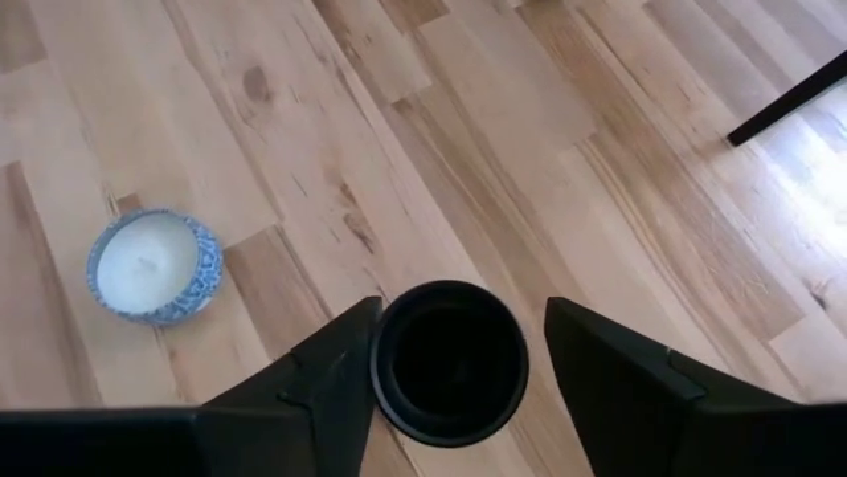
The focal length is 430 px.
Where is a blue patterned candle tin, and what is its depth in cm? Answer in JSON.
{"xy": [154, 270], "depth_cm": 22.5}
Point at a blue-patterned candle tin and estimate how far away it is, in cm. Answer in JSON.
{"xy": [192, 298], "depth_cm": 22.8}
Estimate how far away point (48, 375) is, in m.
0.241
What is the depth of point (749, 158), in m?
0.301
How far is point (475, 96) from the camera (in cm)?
30.6
